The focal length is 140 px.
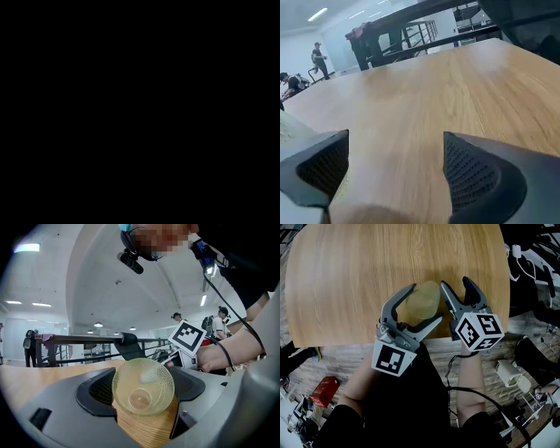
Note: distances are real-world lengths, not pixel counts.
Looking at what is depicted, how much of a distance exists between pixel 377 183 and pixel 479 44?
60.2cm

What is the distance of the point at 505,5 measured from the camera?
40.8cm

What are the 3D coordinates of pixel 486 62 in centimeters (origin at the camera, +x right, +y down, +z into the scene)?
(19.1, -12.7, 35.8)

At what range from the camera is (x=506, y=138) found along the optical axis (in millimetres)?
164

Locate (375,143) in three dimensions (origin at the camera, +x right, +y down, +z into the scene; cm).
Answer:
(-6.9, 5.3, 21.8)

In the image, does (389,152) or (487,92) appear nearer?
(389,152)

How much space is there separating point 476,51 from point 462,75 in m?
0.22

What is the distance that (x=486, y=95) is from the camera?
0.800ft

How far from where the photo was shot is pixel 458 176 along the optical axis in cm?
8.5

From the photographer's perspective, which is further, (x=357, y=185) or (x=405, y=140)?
(x=405, y=140)

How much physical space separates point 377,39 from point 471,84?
747 millimetres

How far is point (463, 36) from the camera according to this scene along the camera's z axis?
0.68 m

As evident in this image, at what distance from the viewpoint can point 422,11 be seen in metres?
0.60

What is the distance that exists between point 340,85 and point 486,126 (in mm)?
662

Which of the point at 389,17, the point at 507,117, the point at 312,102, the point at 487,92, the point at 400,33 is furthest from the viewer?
the point at 400,33

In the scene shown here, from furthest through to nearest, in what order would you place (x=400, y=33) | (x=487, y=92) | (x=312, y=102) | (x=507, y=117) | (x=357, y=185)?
(x=400, y=33), (x=312, y=102), (x=487, y=92), (x=507, y=117), (x=357, y=185)

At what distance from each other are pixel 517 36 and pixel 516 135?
0.46 metres

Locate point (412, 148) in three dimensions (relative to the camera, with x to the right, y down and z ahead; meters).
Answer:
(-0.009, 0.050, 0.194)

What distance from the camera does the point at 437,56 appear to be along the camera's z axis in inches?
21.92

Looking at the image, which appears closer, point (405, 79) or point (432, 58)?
point (405, 79)

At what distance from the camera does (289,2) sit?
2.16m

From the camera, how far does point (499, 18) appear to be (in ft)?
1.37

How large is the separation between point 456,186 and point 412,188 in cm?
7.4
